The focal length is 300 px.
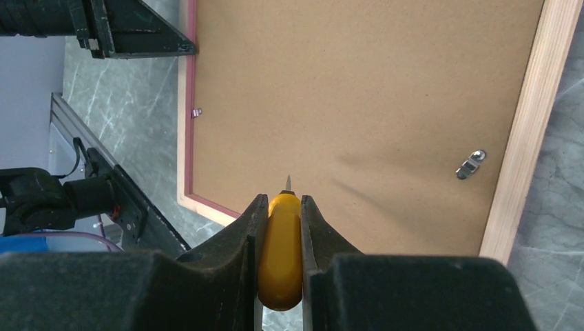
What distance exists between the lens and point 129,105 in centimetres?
45.3

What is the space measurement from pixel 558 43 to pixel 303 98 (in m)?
0.170

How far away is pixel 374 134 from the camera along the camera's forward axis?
0.234 m

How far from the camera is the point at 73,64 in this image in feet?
1.819

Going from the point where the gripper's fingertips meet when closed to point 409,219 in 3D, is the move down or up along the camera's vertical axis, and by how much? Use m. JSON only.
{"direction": "down", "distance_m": 0.024}

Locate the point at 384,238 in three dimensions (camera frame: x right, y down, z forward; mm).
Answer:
(71, 60, 243)

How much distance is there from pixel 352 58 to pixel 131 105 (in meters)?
0.364

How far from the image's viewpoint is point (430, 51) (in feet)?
0.670

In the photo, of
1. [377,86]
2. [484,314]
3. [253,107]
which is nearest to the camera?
[484,314]

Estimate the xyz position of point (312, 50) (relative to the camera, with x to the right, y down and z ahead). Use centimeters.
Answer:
(1.2, -9.5, 25.0)

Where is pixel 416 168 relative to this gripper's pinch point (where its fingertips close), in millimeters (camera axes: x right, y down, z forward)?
(94, -15, 72)

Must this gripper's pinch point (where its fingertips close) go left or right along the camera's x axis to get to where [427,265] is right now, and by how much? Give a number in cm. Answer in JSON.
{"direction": "right", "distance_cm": 2.0}

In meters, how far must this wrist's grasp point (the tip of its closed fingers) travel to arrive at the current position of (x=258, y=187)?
0.169

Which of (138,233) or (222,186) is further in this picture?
(138,233)

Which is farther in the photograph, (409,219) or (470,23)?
(409,219)

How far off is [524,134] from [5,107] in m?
0.816

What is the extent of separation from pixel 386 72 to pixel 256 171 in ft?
0.529

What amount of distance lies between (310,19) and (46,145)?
0.722 metres

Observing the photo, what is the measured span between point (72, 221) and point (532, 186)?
0.543 meters

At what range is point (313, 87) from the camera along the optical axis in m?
0.255

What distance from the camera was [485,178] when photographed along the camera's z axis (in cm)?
19.6

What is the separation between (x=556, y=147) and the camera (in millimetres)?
174

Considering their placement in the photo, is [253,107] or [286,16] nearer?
[286,16]

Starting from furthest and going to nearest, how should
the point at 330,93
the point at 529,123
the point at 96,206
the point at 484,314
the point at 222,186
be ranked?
the point at 96,206
the point at 222,186
the point at 330,93
the point at 529,123
the point at 484,314

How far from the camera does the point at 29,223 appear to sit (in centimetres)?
39.0

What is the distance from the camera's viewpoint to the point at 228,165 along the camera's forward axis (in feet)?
1.105

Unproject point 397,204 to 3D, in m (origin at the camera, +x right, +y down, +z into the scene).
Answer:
(0.078, 0.032, 0.233)
